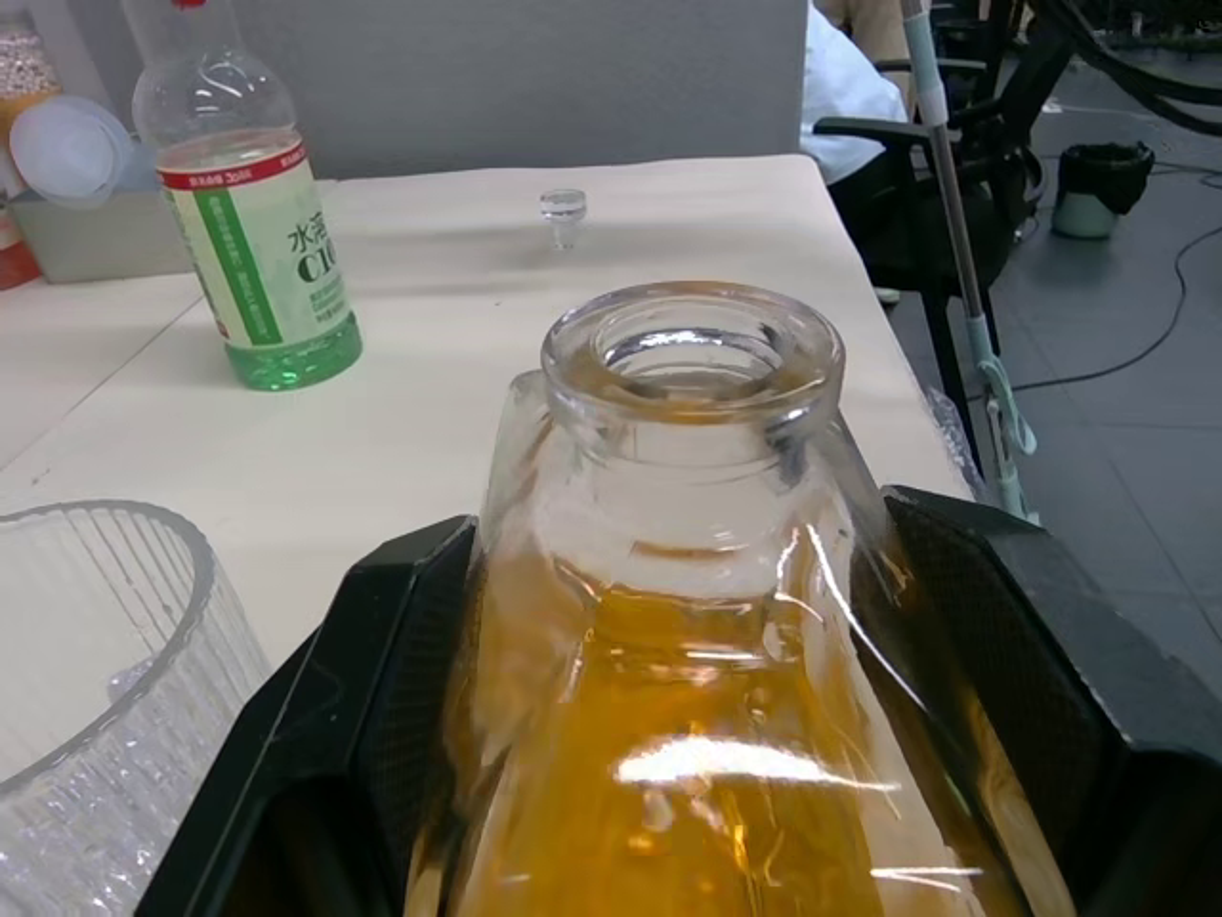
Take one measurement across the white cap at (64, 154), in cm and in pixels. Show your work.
True size ≈ 6.1 cm
Endpoints: (42, 194), (93, 104)
Apparent size = √((93 − 42)² + (194 − 104)²) = 103 px
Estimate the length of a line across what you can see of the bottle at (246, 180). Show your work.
True size ≈ 5.8 cm
Endpoints: (176, 209), (305, 157)
Apparent size = √((305 − 176)² + (209 − 157)²) = 139 px
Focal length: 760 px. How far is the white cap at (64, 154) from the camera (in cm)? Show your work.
Depth = focal length × true size / apparent size = 760 × 6.1 / 103 = 45.0 cm
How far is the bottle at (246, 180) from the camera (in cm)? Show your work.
Depth = focal length × true size / apparent size = 760 × 5.8 / 139 = 31.7 cm
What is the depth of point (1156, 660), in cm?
6.1
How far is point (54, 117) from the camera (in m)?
0.425
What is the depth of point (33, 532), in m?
0.139
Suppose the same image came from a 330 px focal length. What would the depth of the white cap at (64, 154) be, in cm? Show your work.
Depth = focal length × true size / apparent size = 330 × 6.1 / 103 = 19.5 cm
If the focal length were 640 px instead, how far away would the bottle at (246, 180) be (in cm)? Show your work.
Depth = focal length × true size / apparent size = 640 × 5.8 / 139 = 26.7 cm
